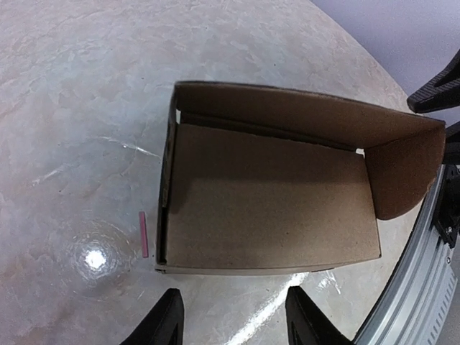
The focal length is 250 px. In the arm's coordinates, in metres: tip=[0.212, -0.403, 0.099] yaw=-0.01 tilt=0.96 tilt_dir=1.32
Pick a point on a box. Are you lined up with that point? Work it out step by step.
Box: at (270, 190)
Spot straight below the gripper: (195, 294)
Offset right in the image ≈ 0.013 m
Offset up in the image ≈ 0.044 m
Image right, in the arm's axes = (cos(yaw), sin(yaw)) = (cos(-0.01), sin(-0.01)) = (1.000, -0.010)
Image up, in the arm's axes = (-sin(yaw), cos(yaw)) = (0.010, 1.000)
Move = offset right × image right + offset up × image up = 0.013 × (1.000, -0.010) + 0.044 × (0.010, 1.000) = (0.013, 0.044) m
New position = tip + move = (0.212, -0.403) + (0.013, 0.044) = (0.225, -0.359) m
Length of the move = √(0.013² + 0.044²) = 0.046 m
Lined up (within 0.02 m)? 0.046 ≥ 0.02, so no
